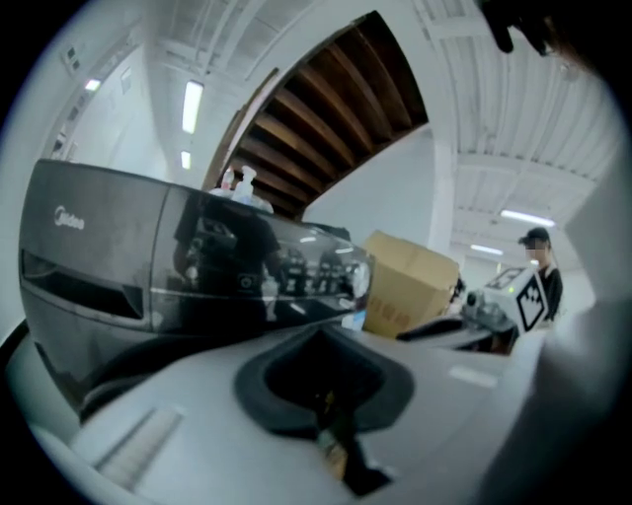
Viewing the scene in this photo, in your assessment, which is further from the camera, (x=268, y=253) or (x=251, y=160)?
(x=251, y=160)

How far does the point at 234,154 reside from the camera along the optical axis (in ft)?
3.753

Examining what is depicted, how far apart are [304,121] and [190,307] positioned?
155.9 cm

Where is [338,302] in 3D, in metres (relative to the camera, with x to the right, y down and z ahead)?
(0.035, 0.084, 0.244)

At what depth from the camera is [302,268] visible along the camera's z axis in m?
0.183

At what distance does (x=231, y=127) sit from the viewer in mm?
1254

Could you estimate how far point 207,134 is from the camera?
1.786 metres

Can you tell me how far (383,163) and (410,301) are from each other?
1601mm

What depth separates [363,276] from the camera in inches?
10.37

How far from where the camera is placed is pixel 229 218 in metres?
0.122

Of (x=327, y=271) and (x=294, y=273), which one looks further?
(x=327, y=271)

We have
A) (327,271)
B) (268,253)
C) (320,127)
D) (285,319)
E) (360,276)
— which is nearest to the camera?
(268,253)

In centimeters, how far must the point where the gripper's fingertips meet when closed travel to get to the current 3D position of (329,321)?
13.8

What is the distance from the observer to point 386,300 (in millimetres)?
730

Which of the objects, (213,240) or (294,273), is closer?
(213,240)

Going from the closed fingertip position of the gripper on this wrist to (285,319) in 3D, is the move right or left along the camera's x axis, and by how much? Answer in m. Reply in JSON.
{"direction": "left", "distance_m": 0.047}

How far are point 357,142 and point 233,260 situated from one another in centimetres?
183.9

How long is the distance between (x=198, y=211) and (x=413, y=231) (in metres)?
1.589

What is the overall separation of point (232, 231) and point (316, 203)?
2.134 m

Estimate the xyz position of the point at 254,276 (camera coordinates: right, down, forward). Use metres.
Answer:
(-0.064, 0.024, 0.143)

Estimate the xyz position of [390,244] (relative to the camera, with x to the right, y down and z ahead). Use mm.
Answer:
(442, -54, 843)

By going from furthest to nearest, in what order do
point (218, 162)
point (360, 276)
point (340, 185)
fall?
1. point (340, 185)
2. point (218, 162)
3. point (360, 276)

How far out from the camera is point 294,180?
5.803 feet

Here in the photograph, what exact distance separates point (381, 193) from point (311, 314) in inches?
66.07

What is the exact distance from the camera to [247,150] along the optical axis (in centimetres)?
118.0

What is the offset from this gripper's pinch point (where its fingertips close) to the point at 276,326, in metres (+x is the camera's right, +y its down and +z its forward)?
(-0.058, 0.038, 0.058)

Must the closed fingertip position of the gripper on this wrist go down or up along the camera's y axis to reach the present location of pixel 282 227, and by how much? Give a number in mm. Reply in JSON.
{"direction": "up", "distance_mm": 82}
